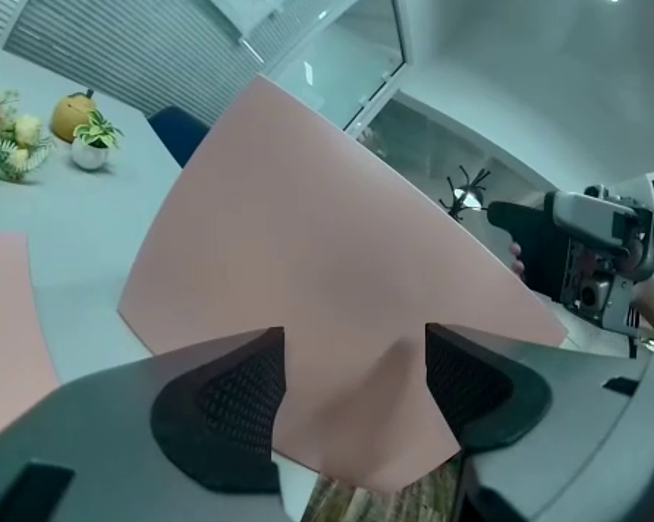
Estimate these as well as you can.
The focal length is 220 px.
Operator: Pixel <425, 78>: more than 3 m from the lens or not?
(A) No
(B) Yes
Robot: (A) No
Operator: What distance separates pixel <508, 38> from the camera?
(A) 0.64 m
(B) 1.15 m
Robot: (B) 1.15 m
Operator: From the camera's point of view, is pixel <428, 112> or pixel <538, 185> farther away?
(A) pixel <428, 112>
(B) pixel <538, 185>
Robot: (A) pixel <428, 112>
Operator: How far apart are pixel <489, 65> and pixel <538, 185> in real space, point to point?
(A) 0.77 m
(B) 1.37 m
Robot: (B) 1.37 m
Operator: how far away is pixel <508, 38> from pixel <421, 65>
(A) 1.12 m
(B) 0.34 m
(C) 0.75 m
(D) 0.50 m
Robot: (A) 1.12 m
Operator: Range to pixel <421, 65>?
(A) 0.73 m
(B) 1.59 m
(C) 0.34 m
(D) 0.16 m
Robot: (B) 1.59 m
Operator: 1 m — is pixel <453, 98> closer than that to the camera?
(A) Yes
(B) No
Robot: (B) No
